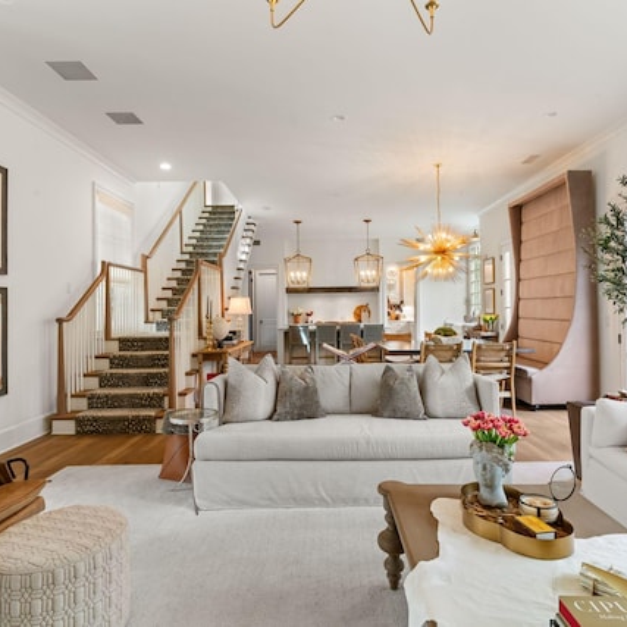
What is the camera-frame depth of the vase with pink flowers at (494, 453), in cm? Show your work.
Edges: (482, 411), (503, 507)
True span across the view ~ 40.2 cm
Span in pixels = sqrt((503 - 482)**2 + (507 - 411)**2) = 98 px
Focal length ~ 480 px
Depth = focal length * true span / span in pixels = 480 * 40.2 / 98 = 196.9 cm
